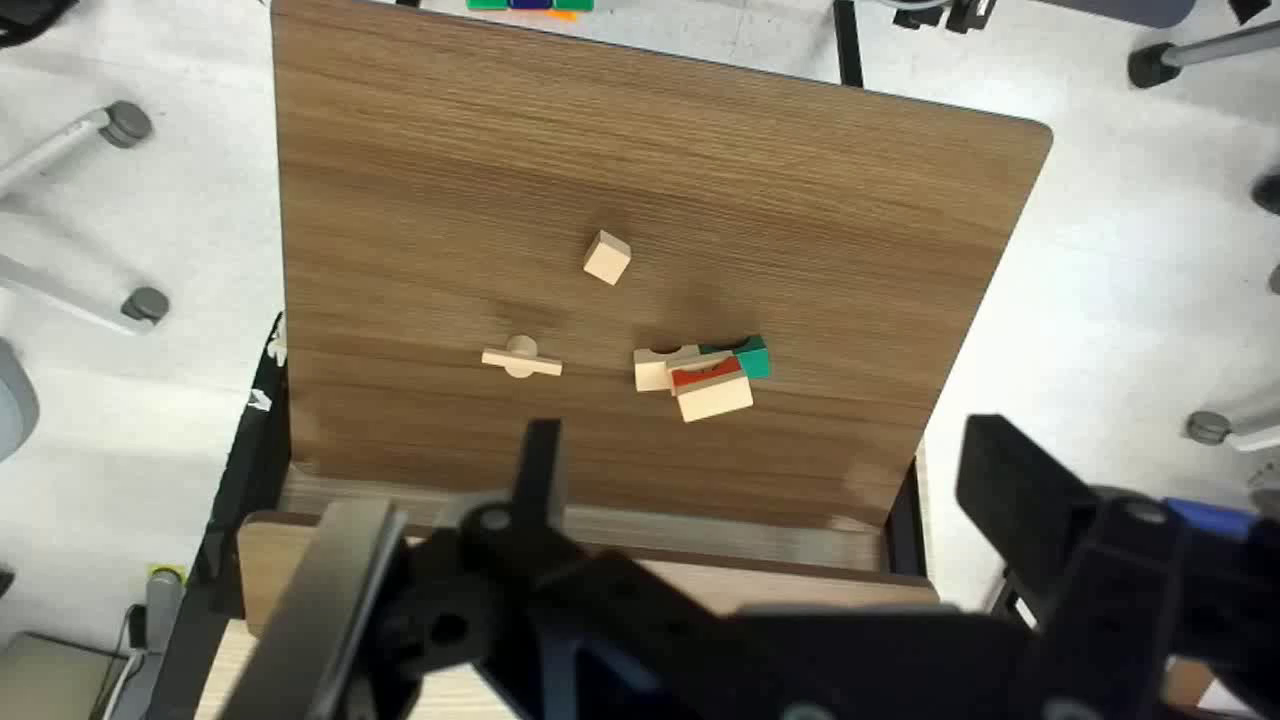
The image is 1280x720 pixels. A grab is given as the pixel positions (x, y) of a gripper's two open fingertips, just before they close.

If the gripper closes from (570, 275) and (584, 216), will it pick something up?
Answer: No

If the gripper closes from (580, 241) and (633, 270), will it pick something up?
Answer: Yes

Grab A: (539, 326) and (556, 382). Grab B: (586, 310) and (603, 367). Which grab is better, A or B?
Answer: A

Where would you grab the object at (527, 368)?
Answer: [[522, 326], [530, 379]]

